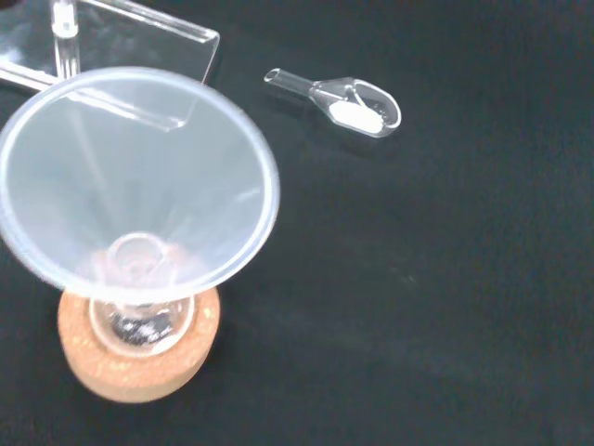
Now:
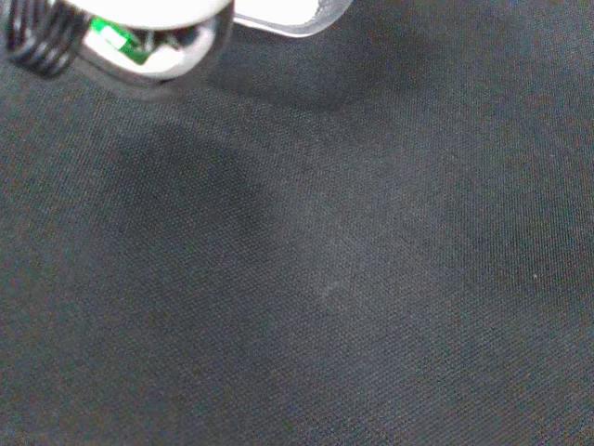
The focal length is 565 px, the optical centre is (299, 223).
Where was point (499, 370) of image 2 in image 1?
[444, 240]
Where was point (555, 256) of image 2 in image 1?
[465, 210]
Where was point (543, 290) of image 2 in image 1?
[460, 220]
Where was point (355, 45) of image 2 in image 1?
[400, 134]
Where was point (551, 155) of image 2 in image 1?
[467, 178]
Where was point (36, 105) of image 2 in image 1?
[302, 148]
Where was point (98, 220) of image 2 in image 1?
[325, 185]
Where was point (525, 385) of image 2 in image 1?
[452, 245]
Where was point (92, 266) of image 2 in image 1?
[325, 197]
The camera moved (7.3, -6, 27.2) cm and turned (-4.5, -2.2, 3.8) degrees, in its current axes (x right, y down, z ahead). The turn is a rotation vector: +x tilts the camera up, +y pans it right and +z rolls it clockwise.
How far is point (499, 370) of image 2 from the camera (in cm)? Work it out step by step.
In image 1: (444, 240)
Lens distortion: small
Corrected for the turn = (444, 240) rotated by (4.5, 2.2, -3.8) degrees = (467, 185)
Disparity in y = 185 - 370 = -185 px
Pixels from centre = 185 - 223 = -38 px
Depth = (focal length · move down - pixels from centre · move ahead) / disparity = (565 · (-6) - (-38) · 27.2) / (-185) = (-3390 - (-1033.6)) / (-185) = -2356.4 / (-185) = 12.7 cm
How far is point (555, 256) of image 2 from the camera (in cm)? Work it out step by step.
In image 1: (465, 210)
Lens distortion: small
Corrected for the turn = (465, 210) rotated by (4.5, 2.2, -3.8) degrees = (487, 153)
Disparity in y = 153 - 256 = -103 px
Pixels from centre = 153 - 223 = -70 px
Depth = (focal length · move down - pixels from centre · move ahead) / disparity = (565 · (-6) - (-70) · 27.2) / (-103) = (-3390 - (-1904)) / (-103) = -1486 / (-103) = 14.4 cm
